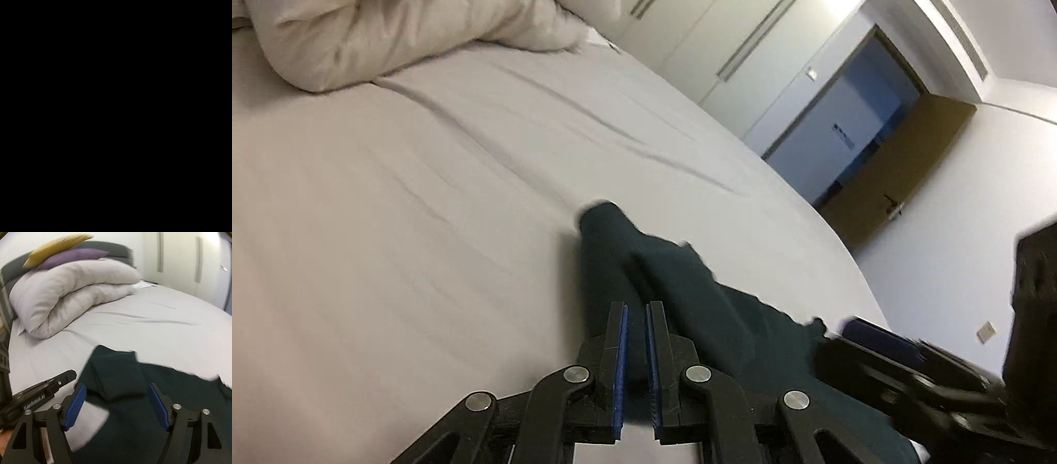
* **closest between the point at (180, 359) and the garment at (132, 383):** the garment at (132, 383)
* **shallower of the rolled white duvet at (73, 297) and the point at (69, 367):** the point at (69, 367)
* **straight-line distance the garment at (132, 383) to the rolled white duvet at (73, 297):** 0.506 metres
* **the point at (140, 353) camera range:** 0.324 metres
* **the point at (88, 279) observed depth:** 0.517 metres
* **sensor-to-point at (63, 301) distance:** 0.470 metres
